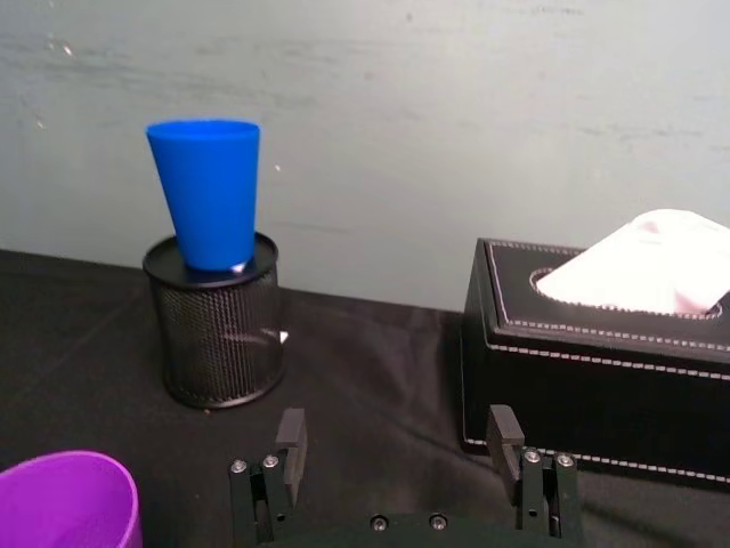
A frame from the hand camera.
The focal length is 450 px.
At what distance from the camera does the point at (192, 432) appear, in centimeters? Format: JSON
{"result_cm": 28.4}
Estimate the distance between the camera and the point at (370, 184). (Unit: centimeters) Format: JSON
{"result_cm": 65.5}
Answer this for the image: the point at (221, 383) closer to the camera than the point at (332, 290)? Format: JSON
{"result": true}
Which of the point at (668, 465) or the point at (670, 185) is the shorter distance from the camera? Format: JSON
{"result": "point at (668, 465)"}
what is distance of the point at (487, 74) to the camera
(Unit: centimeters) Format: JSON
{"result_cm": 55.7}
How far would I have to move to get from the point at (332, 290) to the point at (670, 185) in a straight line, in centimeters? Format: JSON
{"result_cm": 50.4}
